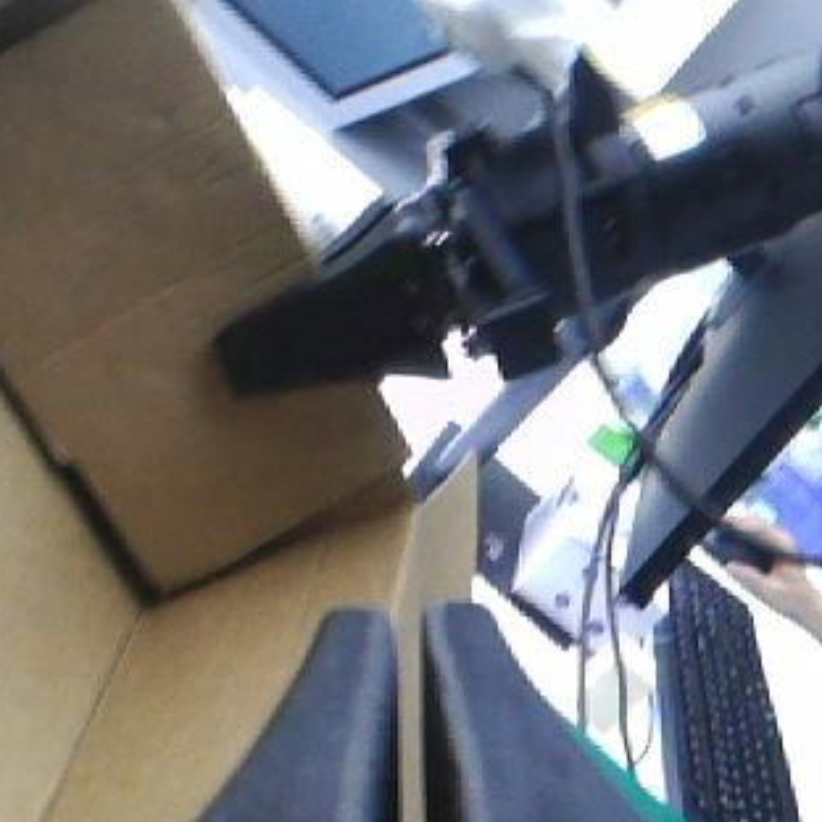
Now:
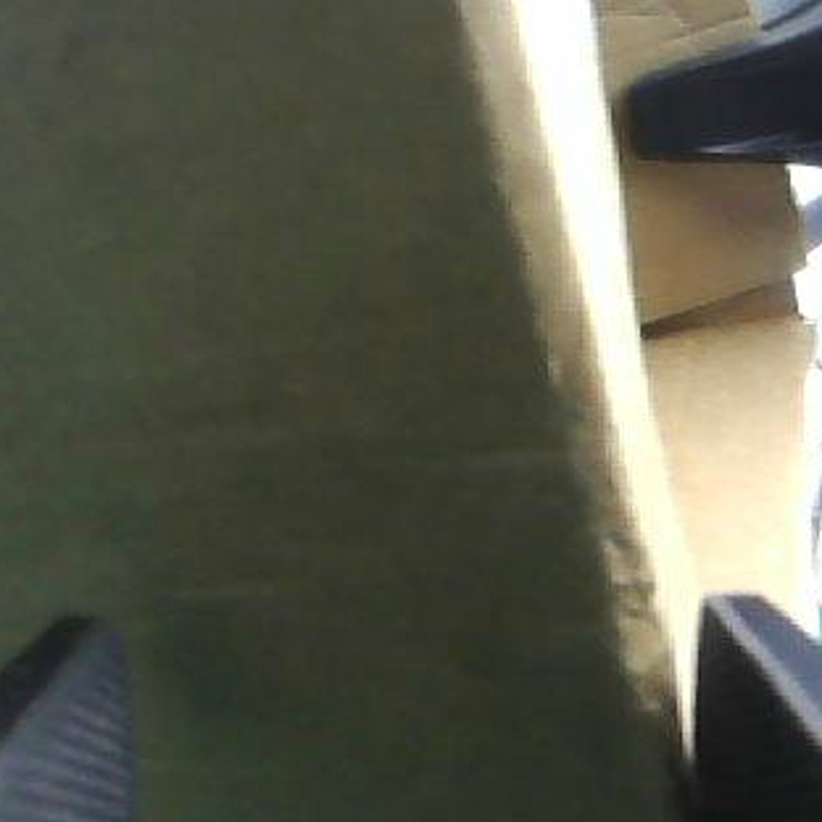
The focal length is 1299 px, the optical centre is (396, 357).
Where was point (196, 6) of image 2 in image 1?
out of view
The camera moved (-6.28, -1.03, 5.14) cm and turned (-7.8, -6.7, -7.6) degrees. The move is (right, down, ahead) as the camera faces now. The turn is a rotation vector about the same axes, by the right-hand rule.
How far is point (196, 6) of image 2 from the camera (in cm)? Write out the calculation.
Same point in image 1: out of view, so can't triangulate
Estimated depth ≈ 9.2 cm
